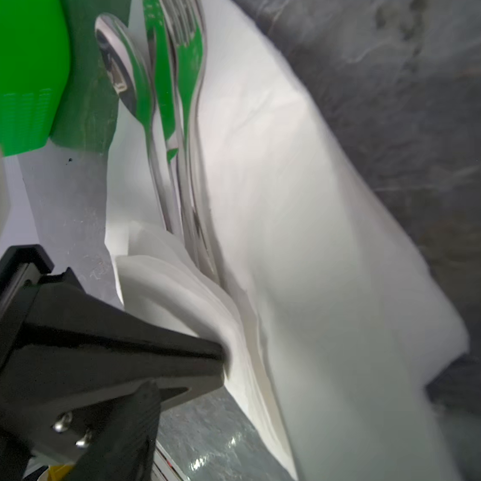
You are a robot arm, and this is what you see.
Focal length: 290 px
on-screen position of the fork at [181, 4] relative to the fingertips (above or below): Above
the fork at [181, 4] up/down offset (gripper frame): Up by 4.3in
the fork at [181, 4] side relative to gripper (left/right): Left
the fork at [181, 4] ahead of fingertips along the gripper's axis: 2.5in
